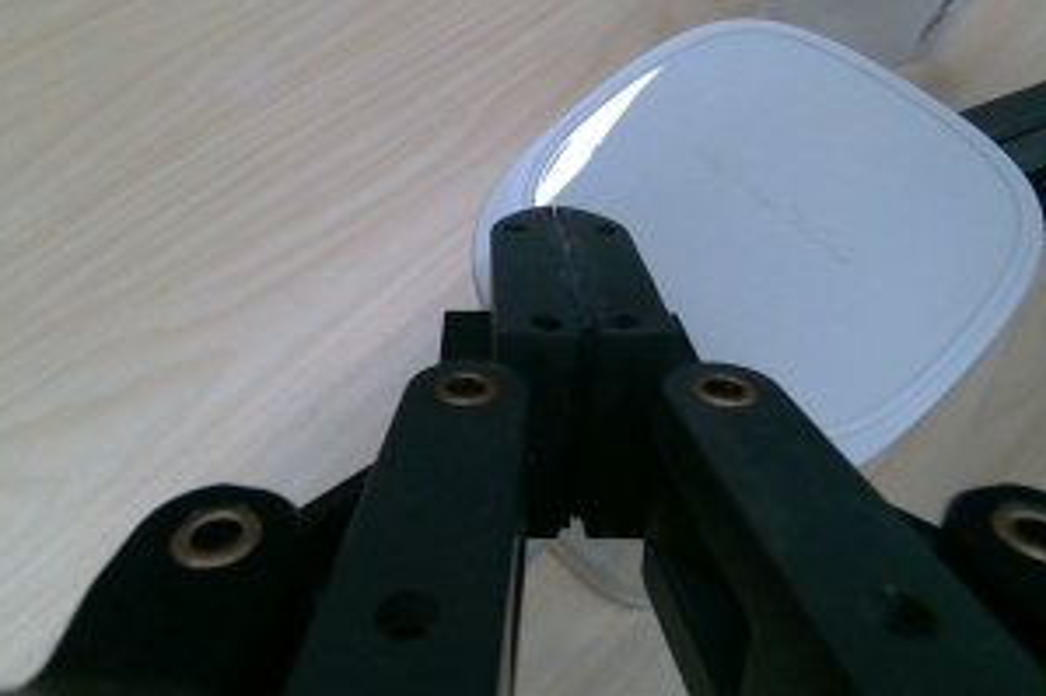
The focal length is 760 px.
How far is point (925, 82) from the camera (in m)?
0.331
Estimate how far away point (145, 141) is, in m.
0.281
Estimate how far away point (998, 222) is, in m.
0.111
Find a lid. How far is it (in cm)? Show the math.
Position in the image: (827, 211)
Edge pixels: (558, 127), (1003, 322)
Size in pixels = √((1003 − 558)² + (322 − 127)²) = 486 px
Real size ≈ 7.1 cm
Distance from the camera = focal length × real size ÷ size in pixels = 760 × 7.1 ÷ 486 = 11.1 cm
